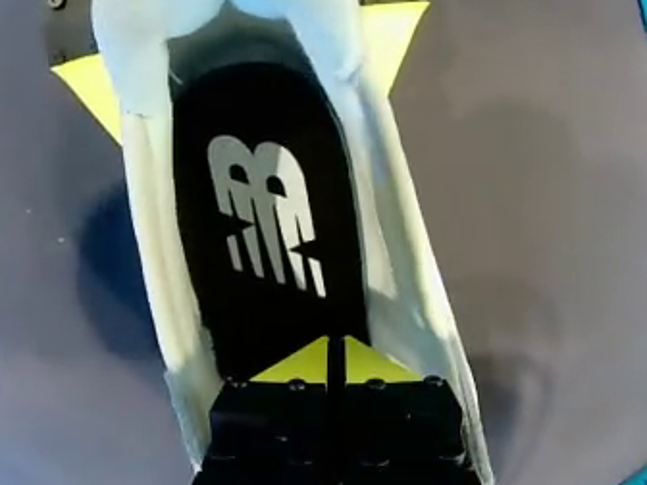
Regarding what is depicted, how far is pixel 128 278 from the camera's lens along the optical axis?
167mm

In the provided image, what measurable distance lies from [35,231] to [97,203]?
1.53 inches

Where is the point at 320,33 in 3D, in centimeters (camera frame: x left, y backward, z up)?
(0.1, -6.1, 3.5)

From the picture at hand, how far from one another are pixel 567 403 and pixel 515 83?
8.16 inches

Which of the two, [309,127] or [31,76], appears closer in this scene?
[309,127]

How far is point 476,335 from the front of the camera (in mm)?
196

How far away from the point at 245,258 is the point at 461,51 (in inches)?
5.15

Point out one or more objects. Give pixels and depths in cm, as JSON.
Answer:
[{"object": "insole", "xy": [266, 218], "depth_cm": 12.9}]

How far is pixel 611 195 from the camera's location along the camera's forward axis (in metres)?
0.190

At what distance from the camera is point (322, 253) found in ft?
0.436

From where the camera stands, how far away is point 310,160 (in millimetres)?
123

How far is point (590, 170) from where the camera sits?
18.5 centimetres

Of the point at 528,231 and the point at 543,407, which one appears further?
the point at 543,407

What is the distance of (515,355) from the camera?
8.02 inches

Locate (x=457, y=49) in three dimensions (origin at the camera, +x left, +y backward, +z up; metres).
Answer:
(-0.061, -0.161, 0.087)

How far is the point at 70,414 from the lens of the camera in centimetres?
18.0

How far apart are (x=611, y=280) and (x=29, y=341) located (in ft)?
1.090
